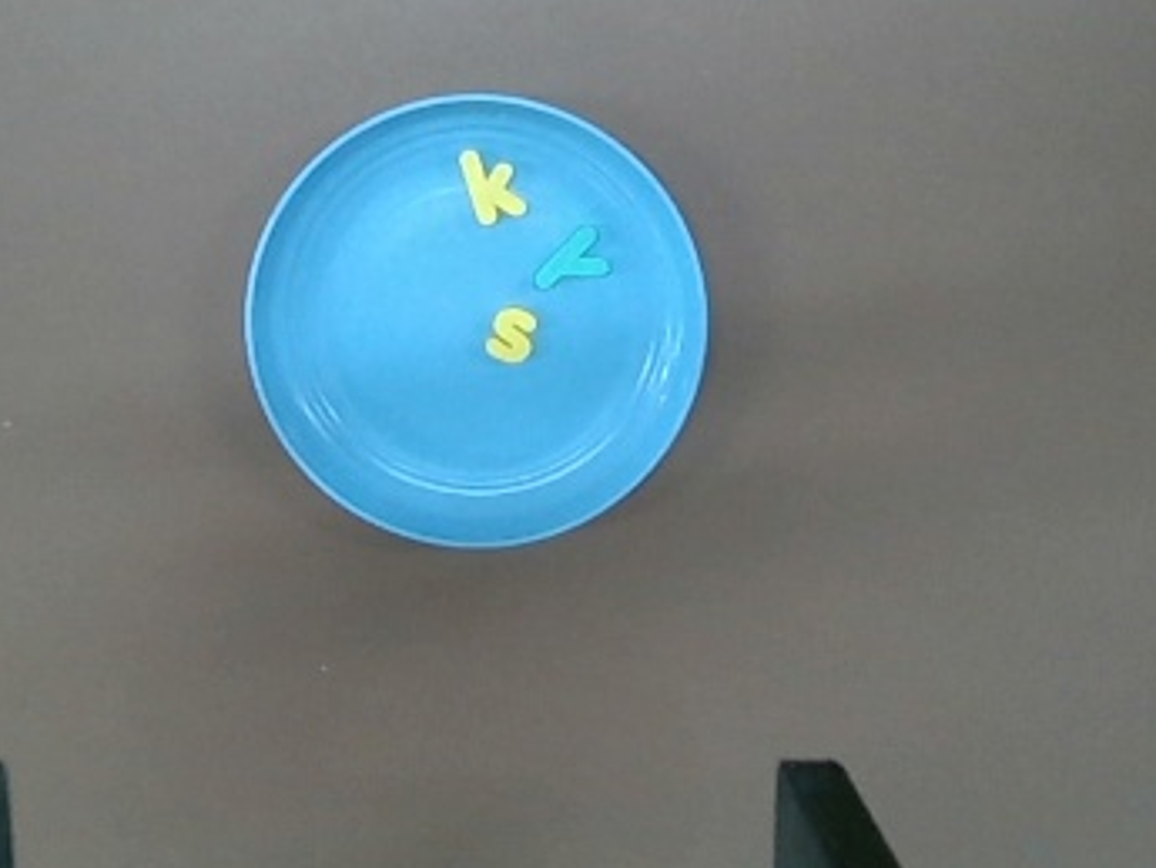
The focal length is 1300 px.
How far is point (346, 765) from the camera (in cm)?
61.4
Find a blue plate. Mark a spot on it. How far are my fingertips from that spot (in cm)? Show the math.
Where the fingertips would meet: pixel (397, 790), depth ≈ 16.4 cm
Blue plate: pixel (480, 286), depth ≈ 57.0 cm
Forward = object depth - fingertip depth = 57.0 - 16.4 = 40.6 cm
Right of the fingertips ≈ 1.1 cm
Down from the fingertips ≈ -6.8 cm
Total distance = sqrt(forward^2 + right^2 + down^2) = sqrt(40.6^2 + 1.1^2 + (-6.8)^2) = 41.2 cm
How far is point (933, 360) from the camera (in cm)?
58.2
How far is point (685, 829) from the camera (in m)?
0.62
